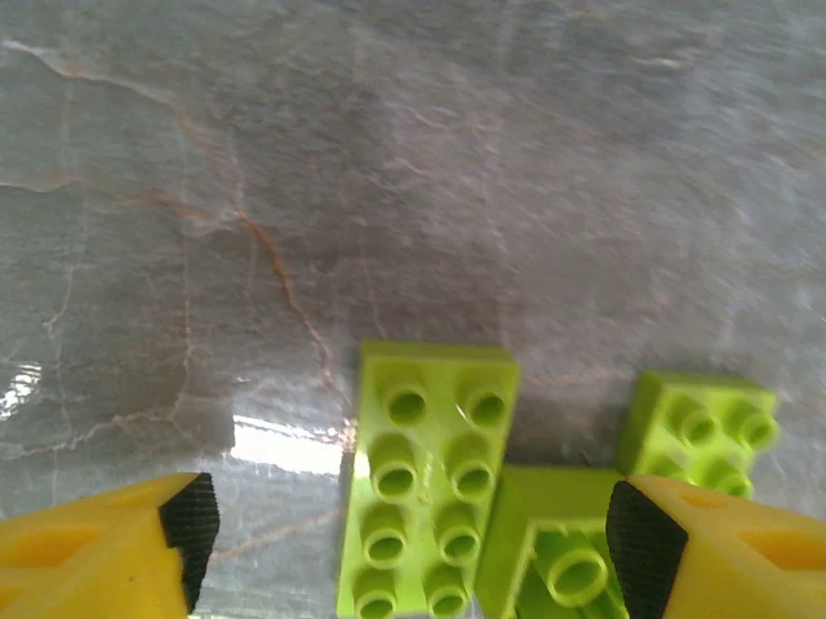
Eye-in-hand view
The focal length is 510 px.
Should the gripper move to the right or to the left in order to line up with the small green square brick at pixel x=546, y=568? right
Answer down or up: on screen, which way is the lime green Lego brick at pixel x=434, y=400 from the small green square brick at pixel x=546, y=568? up
